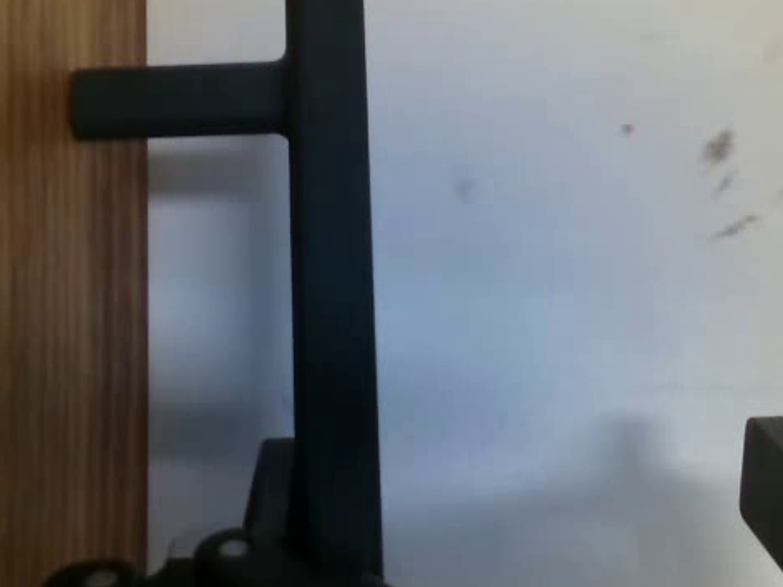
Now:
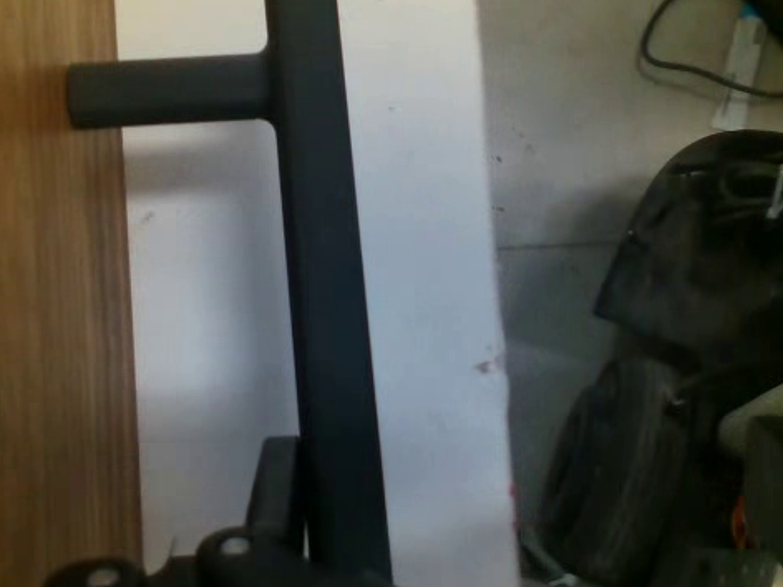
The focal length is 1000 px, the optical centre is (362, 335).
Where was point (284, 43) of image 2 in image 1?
moved
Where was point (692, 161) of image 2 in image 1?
out of view
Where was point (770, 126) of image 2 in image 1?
out of view
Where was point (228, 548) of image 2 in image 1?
on the gripper
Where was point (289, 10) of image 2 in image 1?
moved
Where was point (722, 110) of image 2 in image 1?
out of view
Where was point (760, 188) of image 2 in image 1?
out of view
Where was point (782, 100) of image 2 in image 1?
out of view
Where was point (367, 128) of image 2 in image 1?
out of view
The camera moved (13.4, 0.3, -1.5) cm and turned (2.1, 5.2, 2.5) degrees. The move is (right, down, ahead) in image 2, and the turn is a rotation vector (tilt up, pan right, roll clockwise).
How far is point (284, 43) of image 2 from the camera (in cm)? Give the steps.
In image 1: it moved, so can't triangulate
Depth ≈ 20.1 cm
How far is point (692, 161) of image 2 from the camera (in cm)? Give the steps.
In image 1: out of view, so can't triangulate
Depth ≈ 68.6 cm
